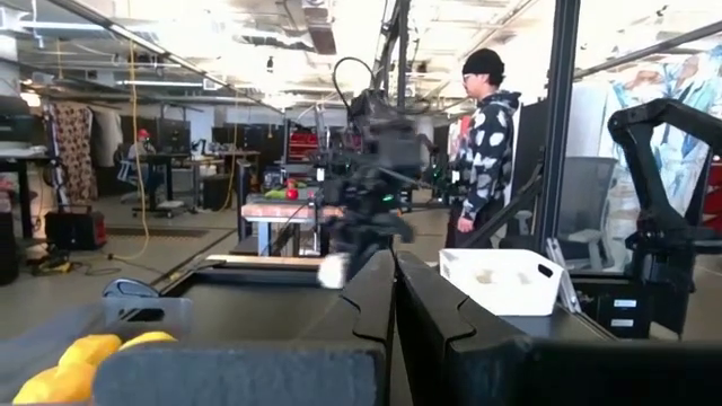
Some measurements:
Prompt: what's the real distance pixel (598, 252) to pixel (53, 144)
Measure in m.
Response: The Euclidean distance from pixel (598, 252) to pixel (53, 144) measures 4.93 m.

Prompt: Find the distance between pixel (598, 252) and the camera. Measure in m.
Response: Relative to the camera, pixel (598, 252) sits at a depth of 2.21 m.

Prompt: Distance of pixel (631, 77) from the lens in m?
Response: Relative to the camera, pixel (631, 77) sits at a depth of 2.62 m.

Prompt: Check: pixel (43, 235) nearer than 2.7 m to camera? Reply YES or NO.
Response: NO.

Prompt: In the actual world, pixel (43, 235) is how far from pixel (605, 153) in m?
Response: Going straight from pixel (43, 235) to pixel (605, 153) covers 5.20 m.

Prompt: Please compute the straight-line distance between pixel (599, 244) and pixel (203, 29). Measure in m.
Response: As the crow flies, pixel (599, 244) to pixel (203, 29) is 4.88 m.

